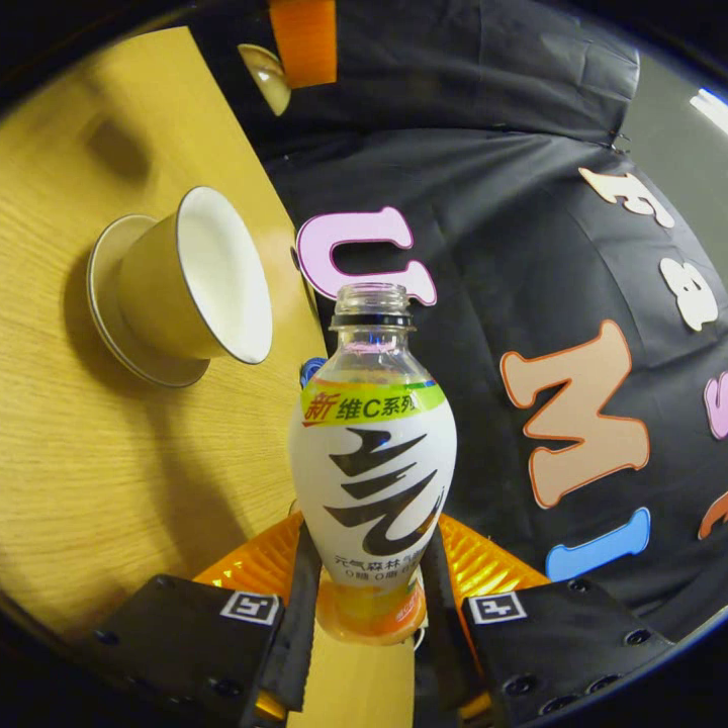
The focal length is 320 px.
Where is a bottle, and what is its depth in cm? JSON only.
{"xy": [370, 433], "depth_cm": 8.0}
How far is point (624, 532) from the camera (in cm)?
46.6
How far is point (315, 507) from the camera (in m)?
0.087
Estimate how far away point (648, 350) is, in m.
0.558
